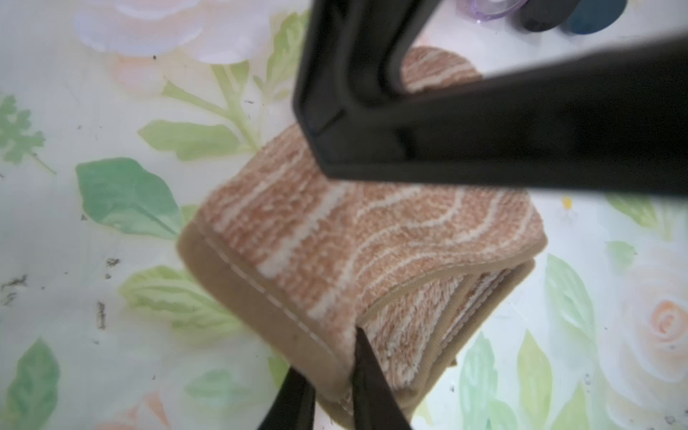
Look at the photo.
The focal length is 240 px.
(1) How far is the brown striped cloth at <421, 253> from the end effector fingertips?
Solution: 4.7 centimetres
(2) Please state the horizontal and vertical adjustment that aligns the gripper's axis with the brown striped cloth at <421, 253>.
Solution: 3.0 centimetres right; 3.5 centimetres up
